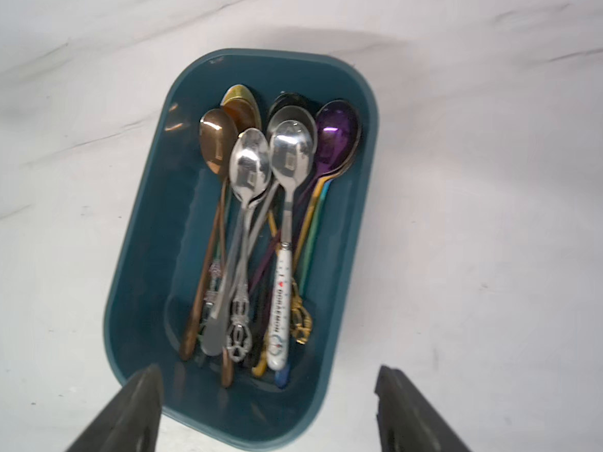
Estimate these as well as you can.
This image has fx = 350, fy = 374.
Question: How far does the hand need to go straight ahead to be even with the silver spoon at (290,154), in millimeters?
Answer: It's 194 mm.

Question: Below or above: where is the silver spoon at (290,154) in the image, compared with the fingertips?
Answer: In the image, the silver spoon at (290,154) is above the fingertips.

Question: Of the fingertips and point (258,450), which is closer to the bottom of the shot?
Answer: Point (258,450) is nearer the bottom of the shot than the fingertips.

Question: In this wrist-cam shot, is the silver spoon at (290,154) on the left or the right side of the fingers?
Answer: Right.

